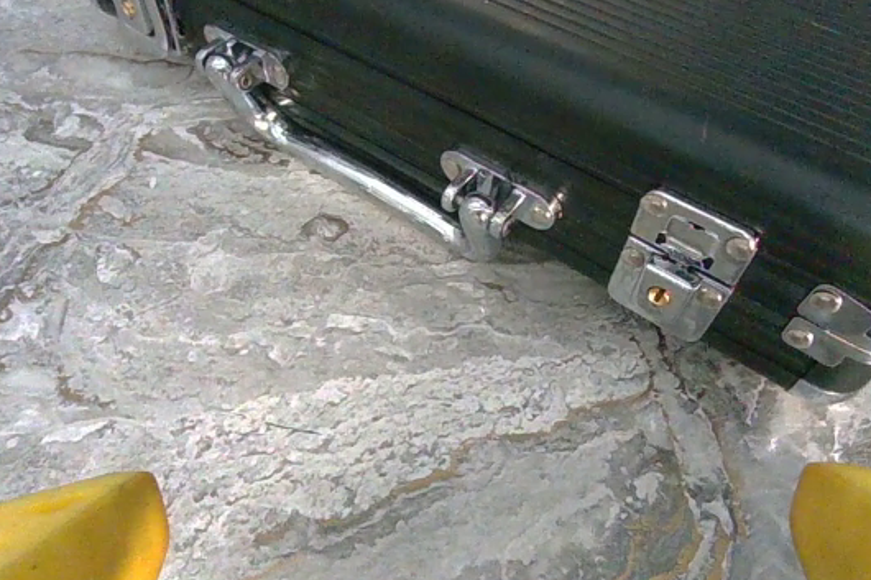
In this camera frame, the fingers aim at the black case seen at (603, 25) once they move up.
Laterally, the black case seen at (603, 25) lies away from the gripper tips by 0.031 m right.
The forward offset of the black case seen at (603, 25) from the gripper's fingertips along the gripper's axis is 0.098 m.
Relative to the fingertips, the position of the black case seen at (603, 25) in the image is higher.
